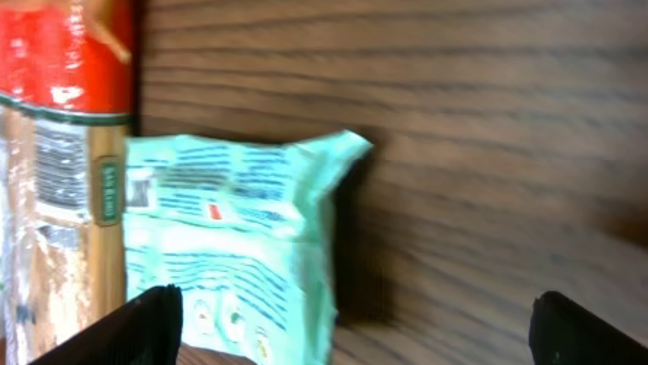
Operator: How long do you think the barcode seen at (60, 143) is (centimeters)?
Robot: About 3.3 centimeters.
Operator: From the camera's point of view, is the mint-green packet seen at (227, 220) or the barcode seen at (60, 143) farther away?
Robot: I think the barcode.
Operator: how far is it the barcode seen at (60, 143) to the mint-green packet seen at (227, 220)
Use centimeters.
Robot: I'd say 9.6 centimeters.
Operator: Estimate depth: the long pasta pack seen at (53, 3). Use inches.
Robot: That's 7.3 inches.
